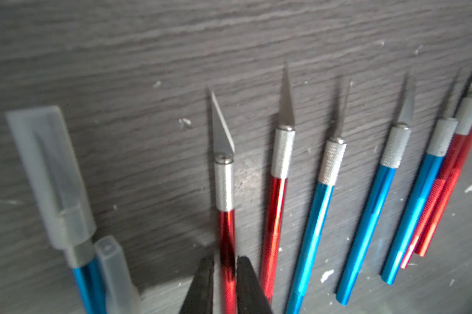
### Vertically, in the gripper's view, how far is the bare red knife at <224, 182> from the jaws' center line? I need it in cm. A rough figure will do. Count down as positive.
-4

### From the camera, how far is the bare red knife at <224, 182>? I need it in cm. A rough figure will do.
8

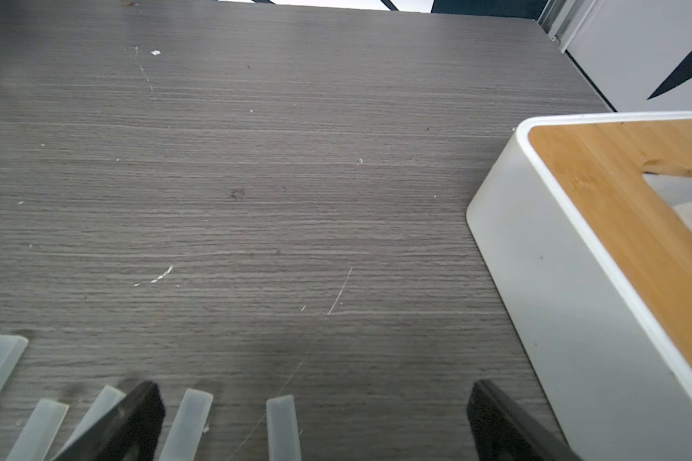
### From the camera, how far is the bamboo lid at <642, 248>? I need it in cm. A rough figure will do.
12

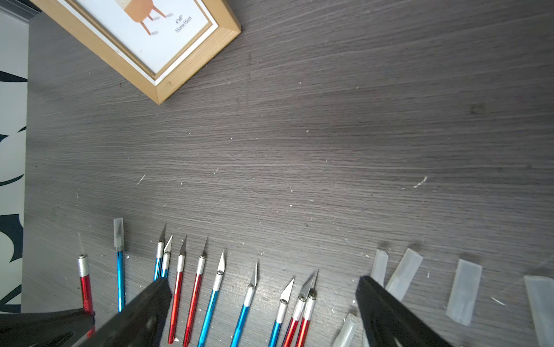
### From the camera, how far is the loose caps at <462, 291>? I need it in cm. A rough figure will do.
14

